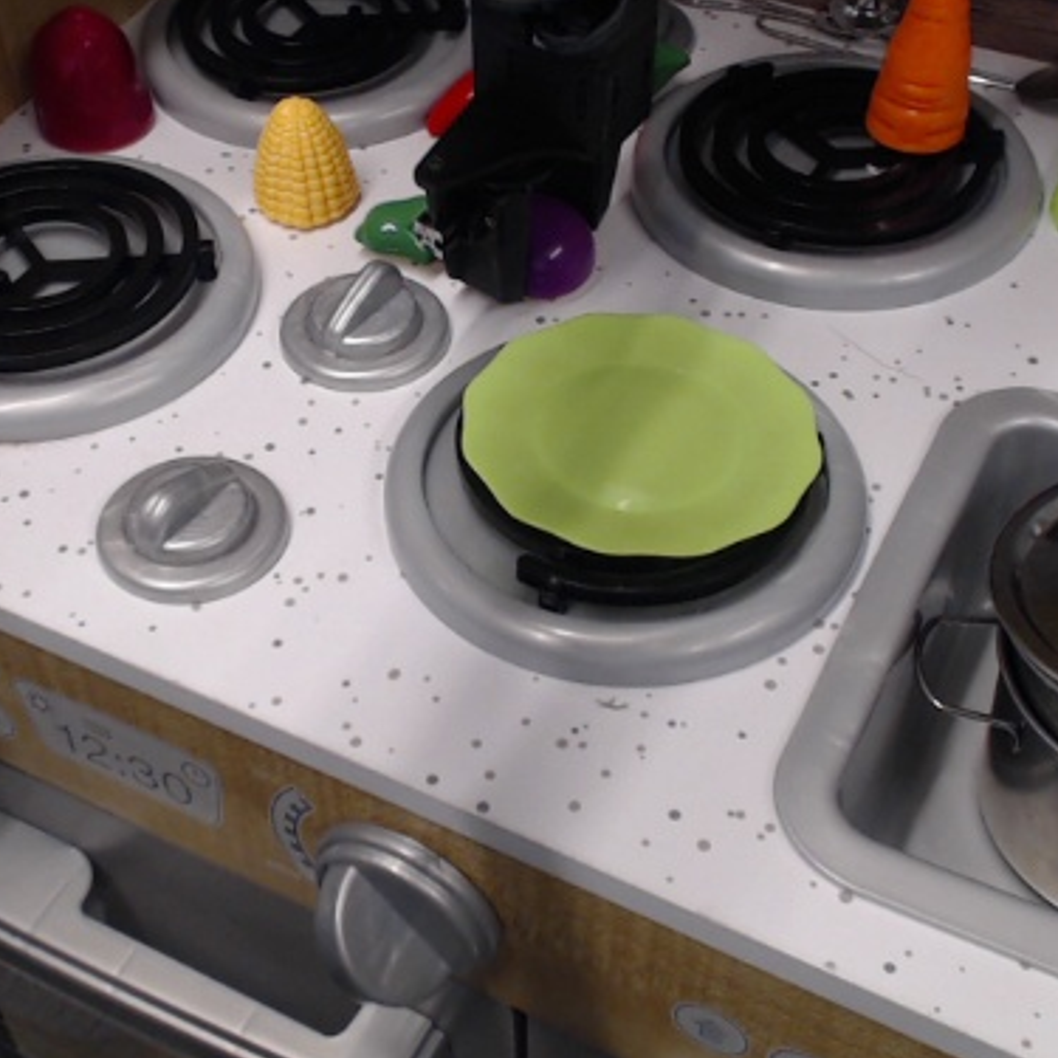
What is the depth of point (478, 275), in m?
0.543
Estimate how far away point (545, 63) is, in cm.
48.0
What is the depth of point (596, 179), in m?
0.550
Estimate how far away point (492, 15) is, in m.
0.480
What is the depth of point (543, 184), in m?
0.568
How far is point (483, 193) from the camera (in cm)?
50.2
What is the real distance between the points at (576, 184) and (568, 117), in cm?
7.0
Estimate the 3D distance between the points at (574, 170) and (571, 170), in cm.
0.1
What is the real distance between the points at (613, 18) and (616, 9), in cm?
0.3
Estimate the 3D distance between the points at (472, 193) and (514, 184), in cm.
1.3
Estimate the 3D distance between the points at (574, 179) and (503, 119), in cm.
6.1
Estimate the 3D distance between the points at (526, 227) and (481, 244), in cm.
1.5
